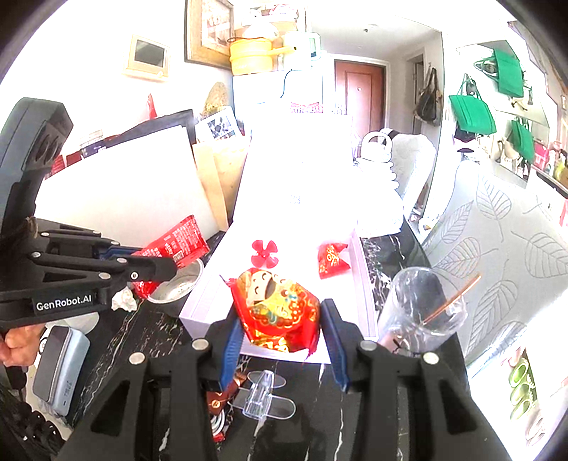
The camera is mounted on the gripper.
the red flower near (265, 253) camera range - 36.3 cm.
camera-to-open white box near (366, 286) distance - 26.8 cm.
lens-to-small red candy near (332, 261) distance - 34.4 cm.
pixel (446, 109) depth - 118.0 cm.
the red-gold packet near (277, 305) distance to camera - 10.2 cm.
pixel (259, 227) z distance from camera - 39.6 cm.
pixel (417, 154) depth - 51.0 cm.
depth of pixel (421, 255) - 38.7 cm.
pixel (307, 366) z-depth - 23.0 cm.
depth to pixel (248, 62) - 79.0 cm.
